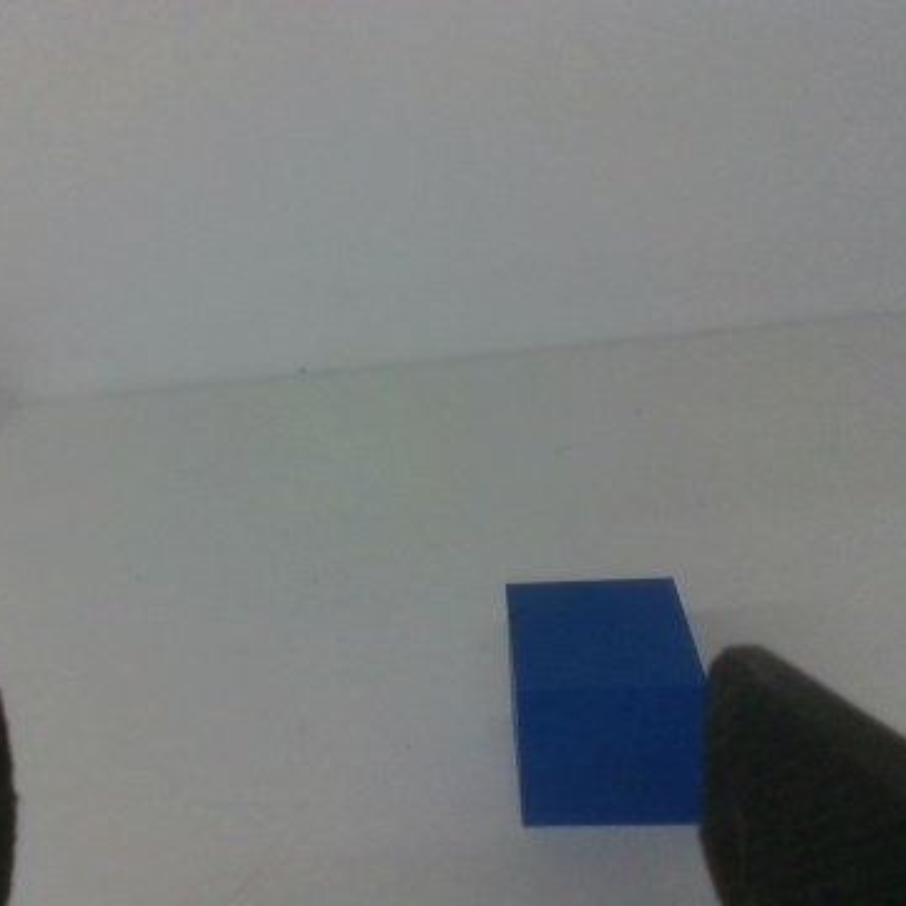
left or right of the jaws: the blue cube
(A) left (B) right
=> B
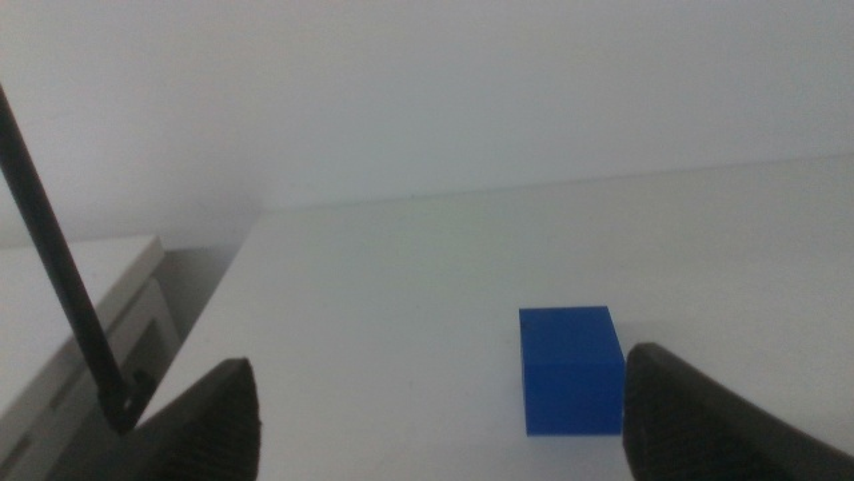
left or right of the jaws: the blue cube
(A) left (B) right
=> B
